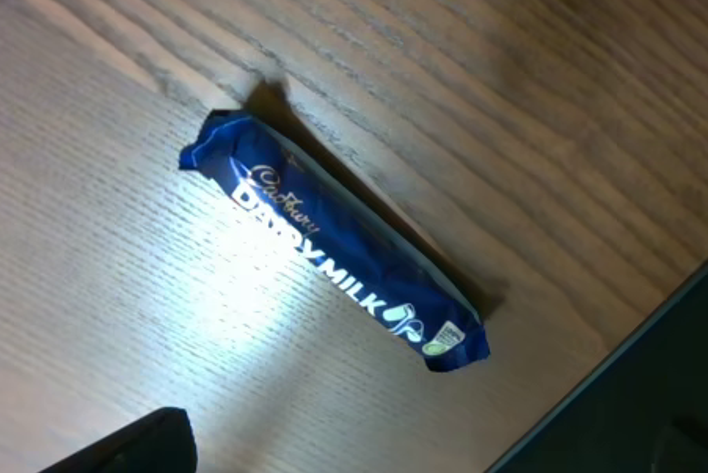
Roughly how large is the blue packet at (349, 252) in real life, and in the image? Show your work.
Real span ≈ 14.3 cm
Endpoints: (203, 126), (475, 361)
Span in the image = √((475 − 203)² + (361 − 126)²) = 359 px
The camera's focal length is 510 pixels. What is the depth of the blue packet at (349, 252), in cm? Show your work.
Distance = focal length × real span ÷ span in the image = 510 × 14.3 ÷ 359 = 20.3 cm
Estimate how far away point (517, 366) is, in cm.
24.7
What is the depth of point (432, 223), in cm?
21.7
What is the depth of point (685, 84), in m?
0.186
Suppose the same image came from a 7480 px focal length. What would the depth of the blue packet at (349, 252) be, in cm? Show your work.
Distance = focal length × real span ÷ span in the image = 7480 × 14.3 ÷ 359 = 297.9 cm
